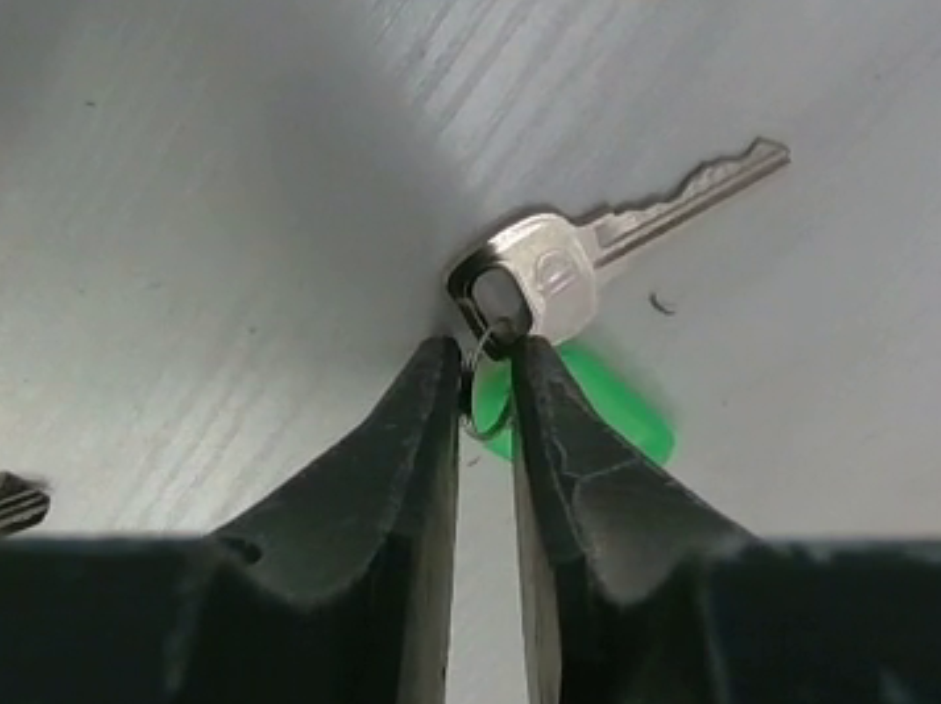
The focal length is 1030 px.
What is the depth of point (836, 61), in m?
0.141
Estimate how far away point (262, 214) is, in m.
0.124
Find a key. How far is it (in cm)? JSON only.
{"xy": [536, 272], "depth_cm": 14.5}
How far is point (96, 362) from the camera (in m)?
0.129
